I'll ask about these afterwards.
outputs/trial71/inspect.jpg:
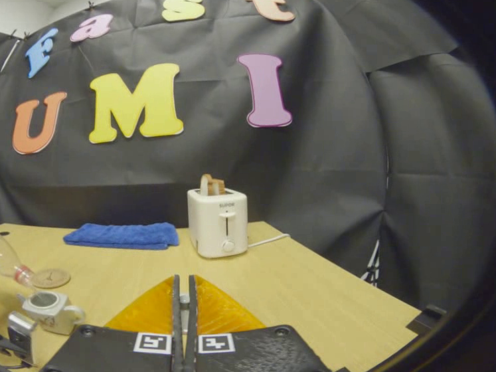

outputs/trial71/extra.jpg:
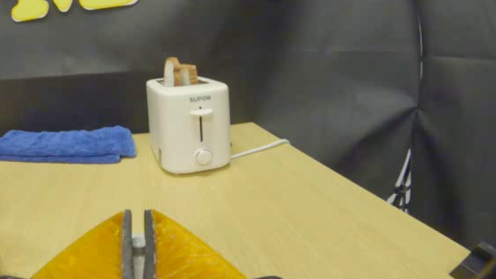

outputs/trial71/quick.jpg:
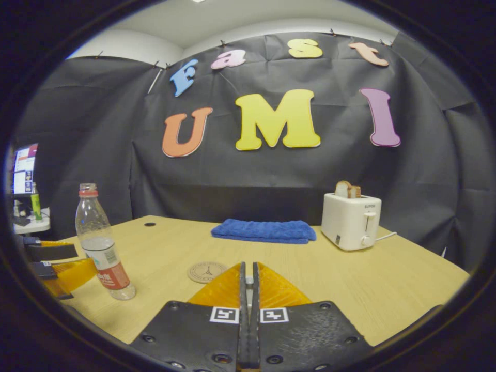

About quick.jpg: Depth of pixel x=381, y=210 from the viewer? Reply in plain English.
The depth is 52.9 cm.
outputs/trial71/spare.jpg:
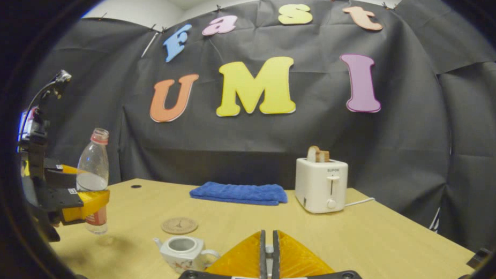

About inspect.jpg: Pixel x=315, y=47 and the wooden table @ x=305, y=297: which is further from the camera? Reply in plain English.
Pixel x=315, y=47 is farther.
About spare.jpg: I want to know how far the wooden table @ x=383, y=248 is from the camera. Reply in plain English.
18.0 cm or so.
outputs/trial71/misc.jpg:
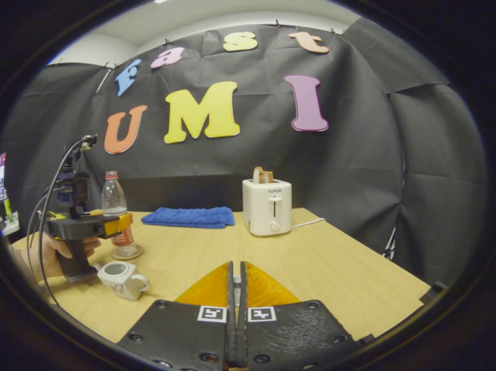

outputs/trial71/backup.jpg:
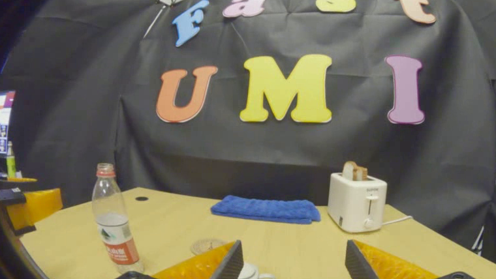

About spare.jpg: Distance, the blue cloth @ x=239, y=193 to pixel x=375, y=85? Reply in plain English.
Just about 76.9 cm.
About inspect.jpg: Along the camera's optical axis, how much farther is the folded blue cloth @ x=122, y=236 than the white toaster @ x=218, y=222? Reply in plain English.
The folded blue cloth @ x=122, y=236 is farther by 9.1 cm.
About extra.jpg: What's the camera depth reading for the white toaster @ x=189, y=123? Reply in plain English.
Estimated at 45.1 cm.
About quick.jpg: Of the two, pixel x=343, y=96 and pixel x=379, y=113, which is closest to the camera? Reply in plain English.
Looks like pixel x=379, y=113.
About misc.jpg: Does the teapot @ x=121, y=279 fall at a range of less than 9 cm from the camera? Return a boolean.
False
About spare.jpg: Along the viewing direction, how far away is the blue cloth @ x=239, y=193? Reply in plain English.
I'd say 63.7 cm.
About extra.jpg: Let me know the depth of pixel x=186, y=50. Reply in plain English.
It's 62.5 cm away.
